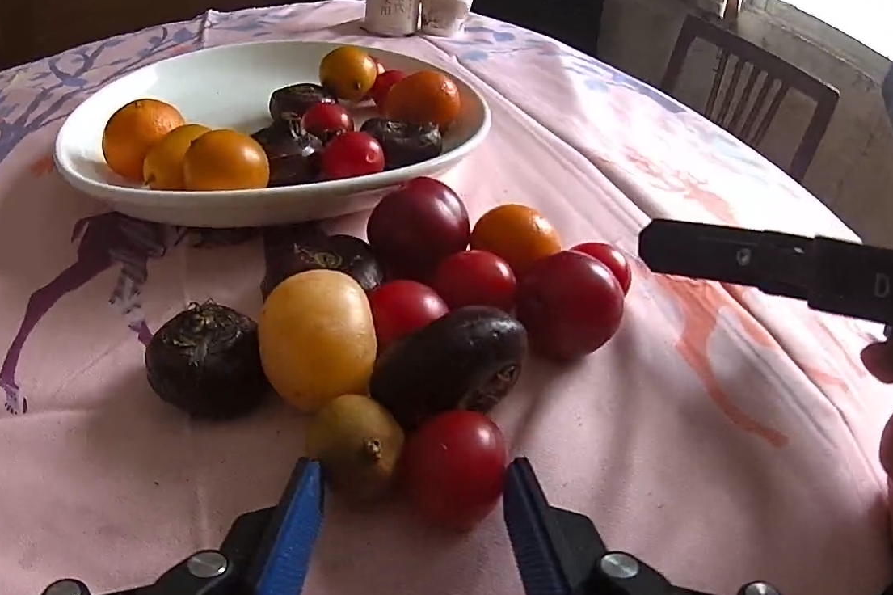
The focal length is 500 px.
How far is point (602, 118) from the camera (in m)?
0.366
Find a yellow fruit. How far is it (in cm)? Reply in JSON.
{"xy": [319, 337], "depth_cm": 13.0}
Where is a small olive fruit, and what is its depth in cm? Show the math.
Position in the image: (355, 444)
Edge pixels: (327, 405), (388, 487)
Span in pixels = √((388 - 327)² + (487 - 405)²) = 102 px
Real span ≈ 2.7 cm
Depth = focal length · real span / span in pixels = 500 · 2.7 / 102 = 13.2 cm
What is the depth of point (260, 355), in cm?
13.7
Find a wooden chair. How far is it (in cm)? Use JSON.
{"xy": [749, 91], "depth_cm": 70.2}
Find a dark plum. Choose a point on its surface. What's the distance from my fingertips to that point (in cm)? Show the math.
Where the fingertips would meet: pixel (411, 479), depth ≈ 13.1 cm
Dark plum: pixel (419, 216), depth ≈ 18.2 cm
Ahead = object depth - fingertip depth = 18.2 - 13.1 = 5.1 cm
Right of the fingertips ≈ 0.3 cm
Down from the fingertips ≈ -8.5 cm
Total distance = √(ahead² + right² + down²) = √(5.1² + 0.3² + (-8.5)²) = 9.9 cm
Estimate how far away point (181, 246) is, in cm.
20.6
